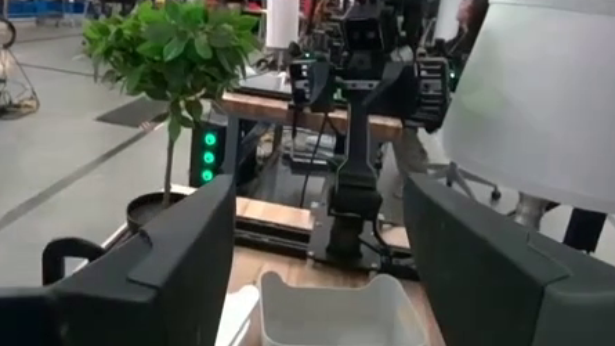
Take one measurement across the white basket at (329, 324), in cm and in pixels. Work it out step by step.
Real size: about 20.8 cm
Opposite edges: (261, 318), (418, 318)
Size in the image = 418 - 261 = 157 px
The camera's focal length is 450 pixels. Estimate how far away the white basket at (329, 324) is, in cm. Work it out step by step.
Distance from the camera = focal length * real size / size in the image = 450 * 20.8 / 157 = 59.6 cm
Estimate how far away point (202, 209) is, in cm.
8.2
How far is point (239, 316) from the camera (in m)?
0.533
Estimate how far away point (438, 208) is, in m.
0.086
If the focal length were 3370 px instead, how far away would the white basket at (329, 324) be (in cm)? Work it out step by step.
Distance from the camera = focal length * real size / size in the image = 3370 * 20.8 / 157 = 446.5 cm
